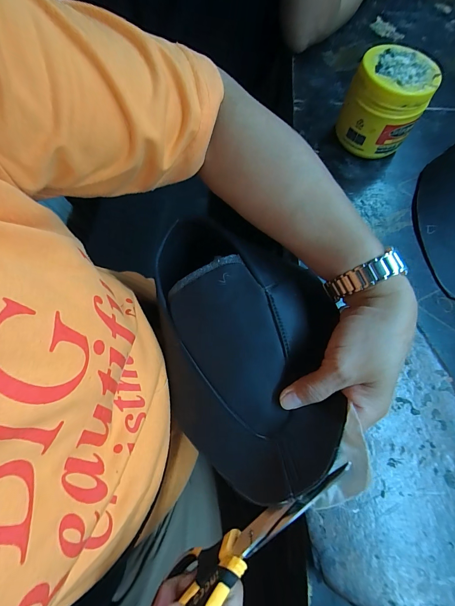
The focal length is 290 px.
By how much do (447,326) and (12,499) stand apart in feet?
1.35

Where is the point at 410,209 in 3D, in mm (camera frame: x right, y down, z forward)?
(240, -122, 383)

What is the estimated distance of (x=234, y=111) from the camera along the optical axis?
21.0cm

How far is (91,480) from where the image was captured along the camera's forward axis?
19.6 cm

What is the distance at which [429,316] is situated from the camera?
337 millimetres

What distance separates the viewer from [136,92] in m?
0.18

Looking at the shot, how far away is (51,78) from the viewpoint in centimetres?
14.9

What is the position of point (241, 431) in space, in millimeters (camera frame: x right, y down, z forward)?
(12, 105, 242)

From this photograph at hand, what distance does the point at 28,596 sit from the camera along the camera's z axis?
0.16 metres

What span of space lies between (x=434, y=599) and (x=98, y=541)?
276 mm

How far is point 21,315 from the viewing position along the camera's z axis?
0.15 m

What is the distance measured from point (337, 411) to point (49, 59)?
0.27 meters

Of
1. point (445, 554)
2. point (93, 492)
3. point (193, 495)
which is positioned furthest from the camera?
point (193, 495)

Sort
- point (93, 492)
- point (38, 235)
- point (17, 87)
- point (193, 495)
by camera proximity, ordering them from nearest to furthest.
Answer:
1. point (17, 87)
2. point (38, 235)
3. point (93, 492)
4. point (193, 495)

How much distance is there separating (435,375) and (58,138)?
0.37 metres

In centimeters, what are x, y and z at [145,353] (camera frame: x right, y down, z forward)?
(-7.5, 4.6, 27.1)

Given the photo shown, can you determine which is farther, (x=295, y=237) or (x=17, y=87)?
(x=295, y=237)

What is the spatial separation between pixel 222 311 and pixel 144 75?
172 millimetres

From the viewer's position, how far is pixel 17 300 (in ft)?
0.49

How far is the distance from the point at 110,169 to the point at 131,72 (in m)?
0.06

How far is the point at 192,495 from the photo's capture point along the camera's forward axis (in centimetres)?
38.3

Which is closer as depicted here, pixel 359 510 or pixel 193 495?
pixel 359 510

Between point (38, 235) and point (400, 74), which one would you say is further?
point (400, 74)
